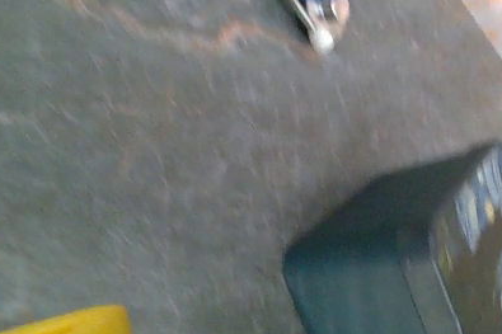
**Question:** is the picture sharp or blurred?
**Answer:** It's blurred.

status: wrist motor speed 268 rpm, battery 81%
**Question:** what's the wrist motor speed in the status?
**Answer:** The wrist motor speed is 268 rpm.

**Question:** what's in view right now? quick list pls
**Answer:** A dark box-like object, a bit of something yellow, and a small shiny metallic object on a gray surface with a reddish-brown streak.

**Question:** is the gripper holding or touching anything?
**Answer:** I can't see the gripper clearly holding or touching anything in this photo.

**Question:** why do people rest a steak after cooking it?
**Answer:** Resting lets the juices settle back into the meat so less runs out when you cut it.

**Question:** Should the hand be moved left or right to match up with the box at pixel (393, 309)?
**Answer:** right

**Question:** fingertips to the box at pixel (393, 309), forward component along the gripper's axis only?
**Answer:** 2.8 inches

